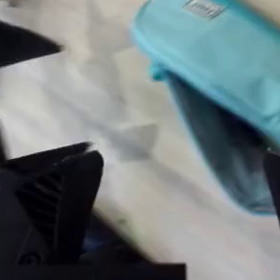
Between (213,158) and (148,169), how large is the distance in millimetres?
187

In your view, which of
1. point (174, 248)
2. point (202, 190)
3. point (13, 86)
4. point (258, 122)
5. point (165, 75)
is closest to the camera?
point (258, 122)

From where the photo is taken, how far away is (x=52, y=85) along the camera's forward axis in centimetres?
57.7

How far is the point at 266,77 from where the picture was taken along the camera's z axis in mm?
247

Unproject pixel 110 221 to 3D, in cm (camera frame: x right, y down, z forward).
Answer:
(-4.5, 12.4, 55.2)

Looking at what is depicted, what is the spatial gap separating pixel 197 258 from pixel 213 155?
20.4cm

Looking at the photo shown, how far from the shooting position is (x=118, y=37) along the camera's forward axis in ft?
1.48

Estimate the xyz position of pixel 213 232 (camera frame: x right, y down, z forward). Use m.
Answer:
(0.086, 0.109, 0.411)

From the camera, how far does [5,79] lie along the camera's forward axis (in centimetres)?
68.4

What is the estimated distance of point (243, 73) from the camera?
0.25 meters

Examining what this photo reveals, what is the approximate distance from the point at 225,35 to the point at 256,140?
0.323 ft

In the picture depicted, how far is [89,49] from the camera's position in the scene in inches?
19.51

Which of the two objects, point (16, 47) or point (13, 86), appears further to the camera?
point (13, 86)

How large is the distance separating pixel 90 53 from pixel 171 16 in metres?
0.21

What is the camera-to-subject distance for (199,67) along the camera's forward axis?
26.7 centimetres

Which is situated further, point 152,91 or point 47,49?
point 152,91

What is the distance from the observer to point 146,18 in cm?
31.2
